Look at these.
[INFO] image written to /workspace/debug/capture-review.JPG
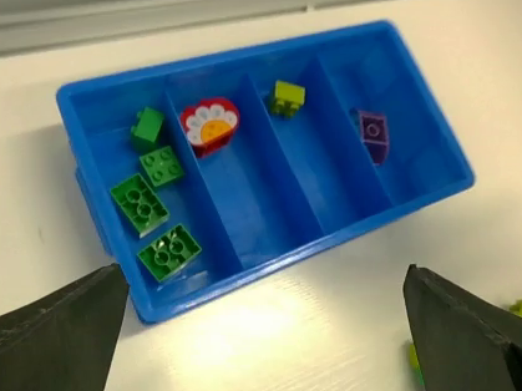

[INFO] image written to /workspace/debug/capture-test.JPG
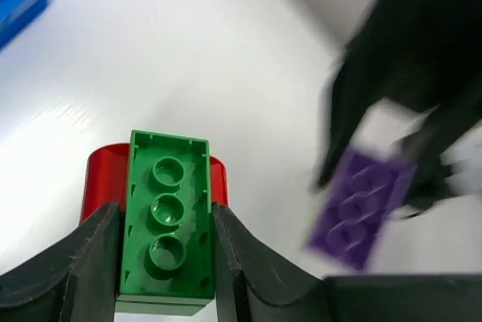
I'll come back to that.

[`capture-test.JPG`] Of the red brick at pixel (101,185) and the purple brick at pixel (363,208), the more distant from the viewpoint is the purple brick.
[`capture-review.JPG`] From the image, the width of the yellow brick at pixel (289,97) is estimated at 3.5 cm.
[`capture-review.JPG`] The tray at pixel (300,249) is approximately 19.5 cm in width.
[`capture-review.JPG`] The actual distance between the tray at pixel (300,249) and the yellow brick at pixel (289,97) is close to 17.7 cm.
